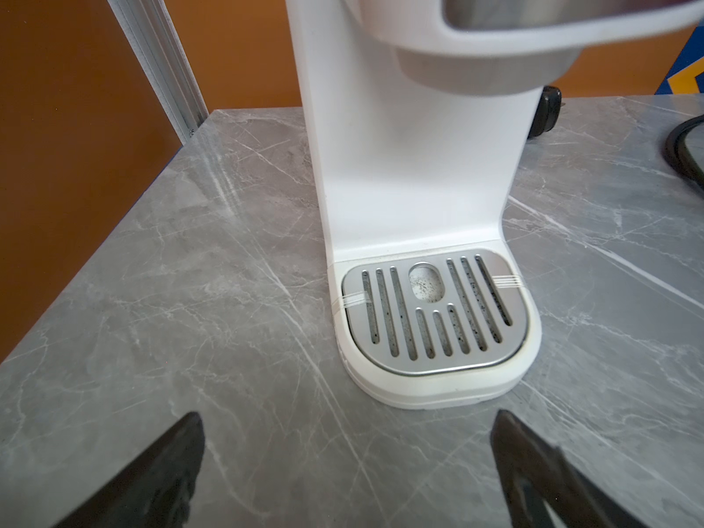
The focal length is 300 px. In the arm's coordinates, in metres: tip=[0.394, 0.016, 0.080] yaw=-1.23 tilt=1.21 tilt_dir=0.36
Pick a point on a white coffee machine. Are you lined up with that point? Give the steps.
White coffee machine: pixel (383, 144)
Going straight down, the gripper lands at: (358, 468)
Error right in the picture ~ 0.020 m
Error up in the picture ~ 0.111 m
Picture right, in the arm's axes = (cos(yaw), sin(yaw)) = (cos(-1.23), sin(-1.23)) = (0.334, -0.942)
Picture up, in the arm's axes = (-sin(yaw), cos(yaw)) = (0.942, 0.334)
Move = error right * picture right + error up * picture up = 0.020 * (0.334, -0.942) + 0.111 * (0.942, 0.334) = (0.111, 0.018) m
Target = tip + move = (0.394, 0.016) + (0.111, 0.018) = (0.505, 0.034) m
Length of the move = sqrt(0.111**2 + 0.018**2) = 0.112 m
Lined up (within 0.02 m)? 0.112 >= 0.02, so no
